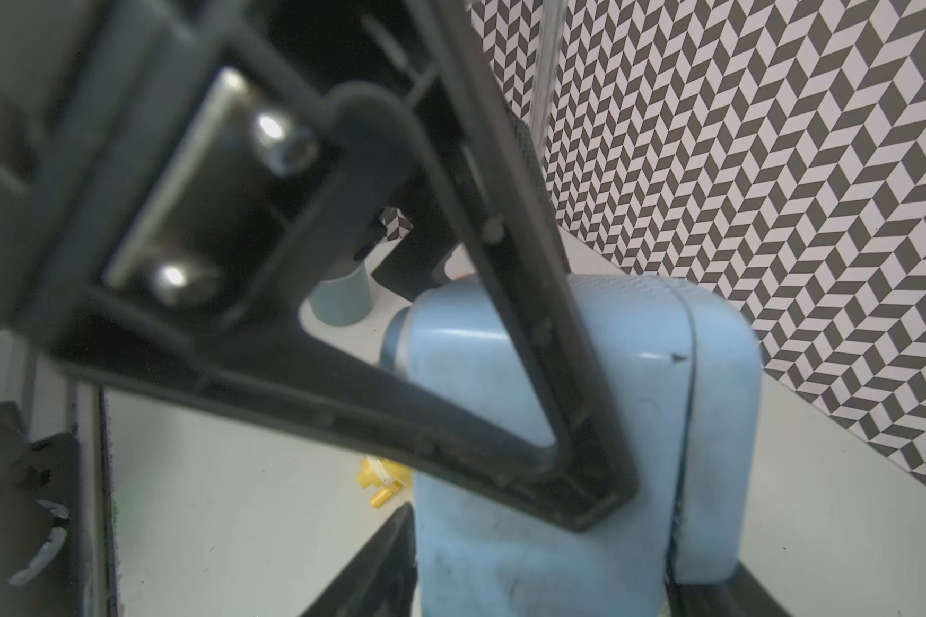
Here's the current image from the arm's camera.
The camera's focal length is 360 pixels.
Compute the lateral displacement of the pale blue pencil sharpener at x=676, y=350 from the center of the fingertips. right 2.1 cm
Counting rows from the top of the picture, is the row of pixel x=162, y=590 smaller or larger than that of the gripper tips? larger
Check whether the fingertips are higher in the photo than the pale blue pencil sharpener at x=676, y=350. no
